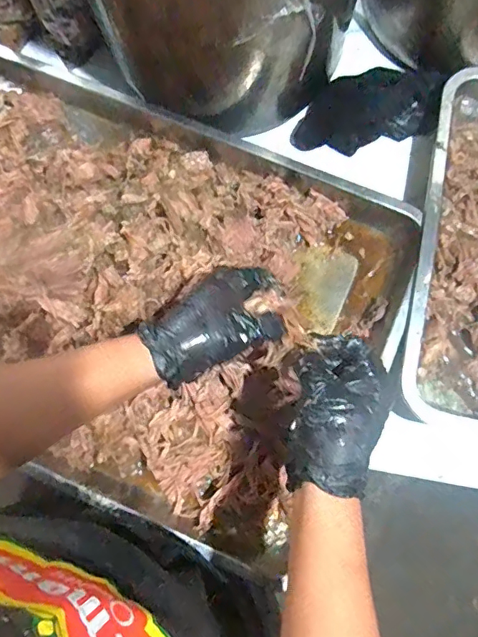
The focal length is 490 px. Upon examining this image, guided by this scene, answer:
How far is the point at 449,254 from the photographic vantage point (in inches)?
20.12

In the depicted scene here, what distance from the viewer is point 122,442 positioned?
45.6cm

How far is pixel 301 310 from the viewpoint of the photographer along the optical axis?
511mm

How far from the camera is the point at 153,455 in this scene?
44.6cm

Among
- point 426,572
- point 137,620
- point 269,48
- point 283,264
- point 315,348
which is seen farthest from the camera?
point 426,572

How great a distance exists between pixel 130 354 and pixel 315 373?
0.420 feet

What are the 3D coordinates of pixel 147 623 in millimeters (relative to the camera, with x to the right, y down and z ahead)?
(-47, 154, 246)

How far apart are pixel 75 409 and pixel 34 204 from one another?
0.25m

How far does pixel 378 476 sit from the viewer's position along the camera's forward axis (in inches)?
43.99

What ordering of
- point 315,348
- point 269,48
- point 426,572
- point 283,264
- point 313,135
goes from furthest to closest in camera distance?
point 426,572
point 313,135
point 283,264
point 269,48
point 315,348

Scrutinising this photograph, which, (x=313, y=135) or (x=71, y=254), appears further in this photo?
(x=313, y=135)

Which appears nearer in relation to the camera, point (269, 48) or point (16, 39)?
point (269, 48)

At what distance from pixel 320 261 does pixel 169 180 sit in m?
0.18

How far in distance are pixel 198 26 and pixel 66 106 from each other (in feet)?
0.75

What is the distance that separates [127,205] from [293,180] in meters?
0.18

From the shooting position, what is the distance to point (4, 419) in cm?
30.3

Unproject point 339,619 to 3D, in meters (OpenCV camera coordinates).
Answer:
(0.057, 0.171, 0.275)

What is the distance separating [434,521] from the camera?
1089 mm

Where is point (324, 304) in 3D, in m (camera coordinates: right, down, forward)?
(0.091, -0.015, 0.515)

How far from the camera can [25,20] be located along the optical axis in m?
0.56

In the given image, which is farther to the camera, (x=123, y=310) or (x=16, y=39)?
(x=16, y=39)

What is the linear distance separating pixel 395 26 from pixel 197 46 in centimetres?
28.4

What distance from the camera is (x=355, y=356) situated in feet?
1.19
